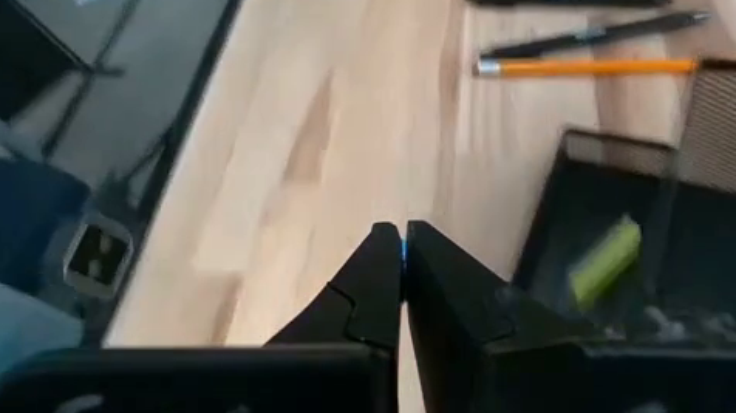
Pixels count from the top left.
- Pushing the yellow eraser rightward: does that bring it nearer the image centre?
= no
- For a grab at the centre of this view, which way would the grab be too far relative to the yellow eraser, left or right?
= left
